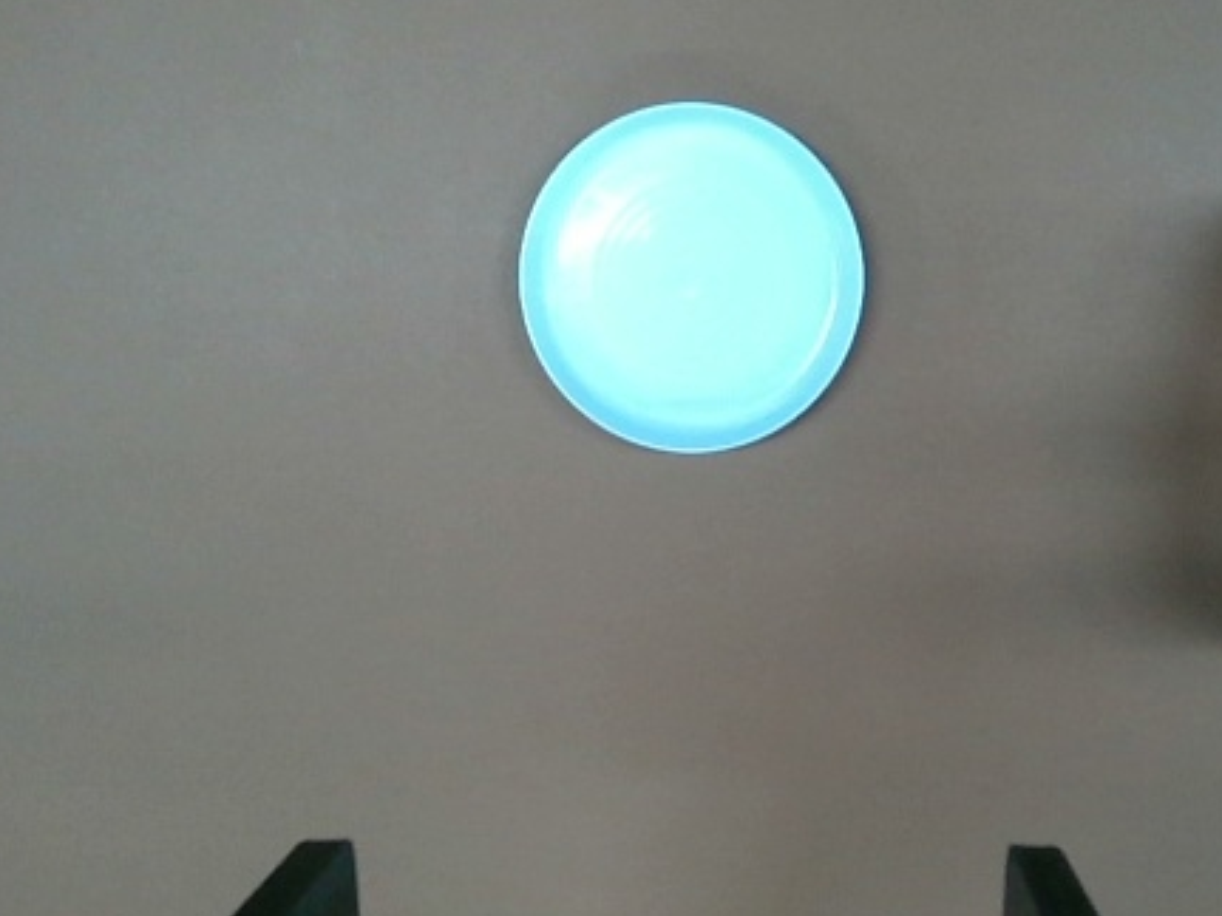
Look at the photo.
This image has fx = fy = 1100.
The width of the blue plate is 185 mm.
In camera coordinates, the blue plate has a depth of 601 mm.
